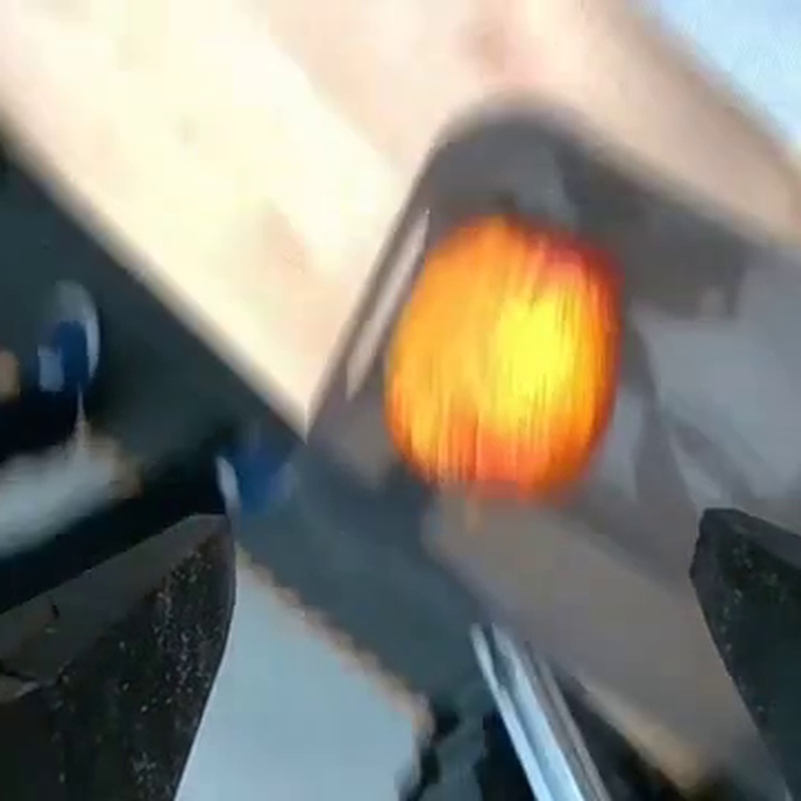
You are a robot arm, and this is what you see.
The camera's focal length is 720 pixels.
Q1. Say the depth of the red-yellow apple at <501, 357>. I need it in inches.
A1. 8.5 in

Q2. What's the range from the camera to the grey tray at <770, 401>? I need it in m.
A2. 0.258 m

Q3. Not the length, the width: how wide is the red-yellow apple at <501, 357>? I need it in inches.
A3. 2.8 in

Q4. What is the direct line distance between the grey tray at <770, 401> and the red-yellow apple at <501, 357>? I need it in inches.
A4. 4.4 in

